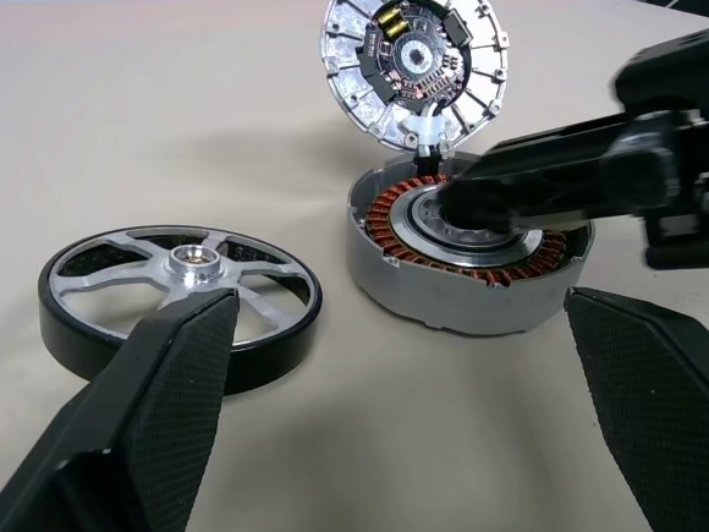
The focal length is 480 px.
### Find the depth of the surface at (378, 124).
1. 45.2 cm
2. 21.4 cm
2

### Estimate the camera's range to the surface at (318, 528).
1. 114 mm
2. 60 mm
1

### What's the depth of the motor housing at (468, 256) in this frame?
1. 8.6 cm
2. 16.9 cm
2

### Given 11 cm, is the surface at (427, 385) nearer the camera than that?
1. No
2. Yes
1

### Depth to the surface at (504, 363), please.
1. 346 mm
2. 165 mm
2

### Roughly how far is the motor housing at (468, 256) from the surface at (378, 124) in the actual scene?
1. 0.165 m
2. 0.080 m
2

